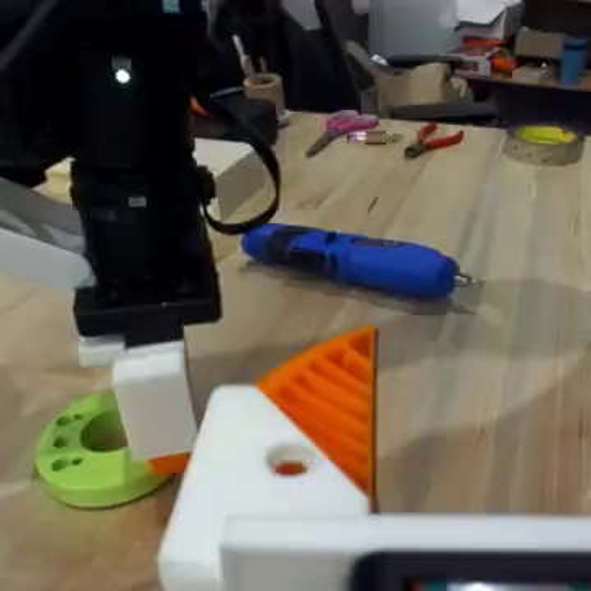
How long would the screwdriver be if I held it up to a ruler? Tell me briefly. About 21.5 cm.
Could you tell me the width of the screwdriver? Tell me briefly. About 4.5 cm across.
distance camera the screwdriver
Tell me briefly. Estimated at 50.2 cm.
